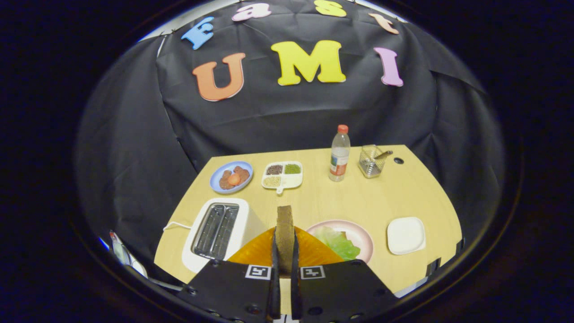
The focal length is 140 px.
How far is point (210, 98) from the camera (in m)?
0.630
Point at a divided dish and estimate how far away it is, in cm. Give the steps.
Location: (283, 175)
Edge pixels: (262, 177), (302, 177)
Size in pixels = 302 - 262 = 40 px
Actual size ≈ 16.2 cm
Depth = focal length * actual size / size in pixels = 140 * 16.2 / 40 = 56.7 cm
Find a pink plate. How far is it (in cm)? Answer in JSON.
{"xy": [358, 233], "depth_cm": 32.3}
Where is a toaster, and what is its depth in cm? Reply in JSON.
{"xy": [219, 233], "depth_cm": 23.1}
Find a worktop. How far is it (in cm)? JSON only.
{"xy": [358, 197], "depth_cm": 45.3}
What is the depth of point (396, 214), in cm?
35.4
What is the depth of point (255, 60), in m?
0.523
